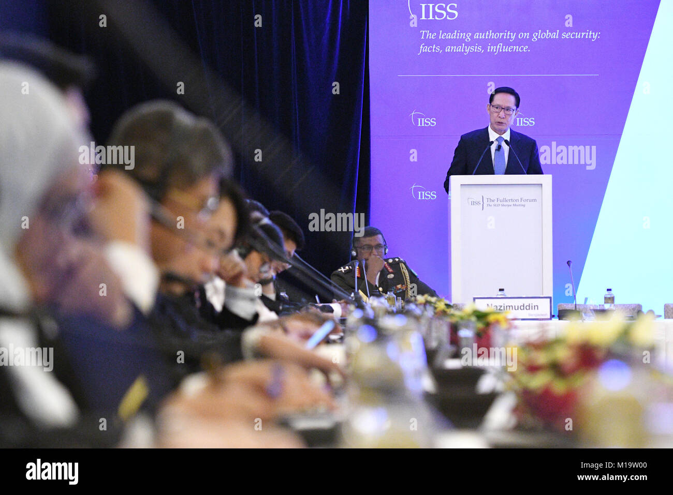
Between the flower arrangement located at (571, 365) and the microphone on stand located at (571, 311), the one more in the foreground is the flower arrangement.
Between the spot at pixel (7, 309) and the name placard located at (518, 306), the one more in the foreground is the spot at pixel (7, 309).
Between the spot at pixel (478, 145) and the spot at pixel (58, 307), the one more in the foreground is the spot at pixel (58, 307).
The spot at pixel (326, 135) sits 21 feet from the camera.
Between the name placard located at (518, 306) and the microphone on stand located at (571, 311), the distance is 1 foot.
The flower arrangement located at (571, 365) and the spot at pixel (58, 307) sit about 4 feet from each other.
